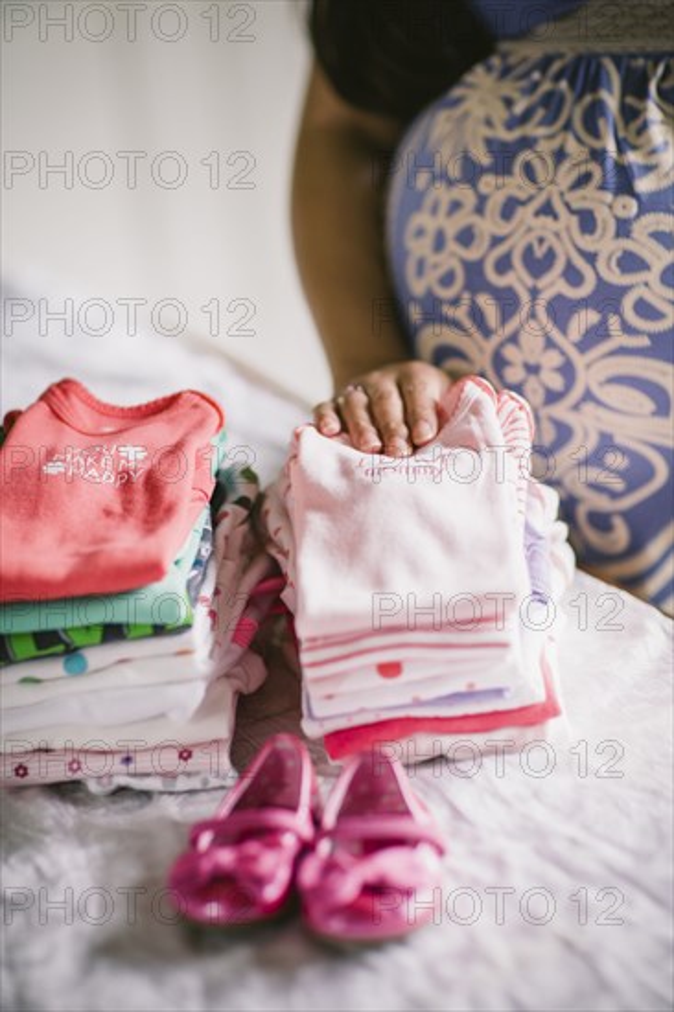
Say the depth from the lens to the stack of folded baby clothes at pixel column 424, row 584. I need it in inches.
30.1

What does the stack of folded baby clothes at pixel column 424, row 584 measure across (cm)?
15.5

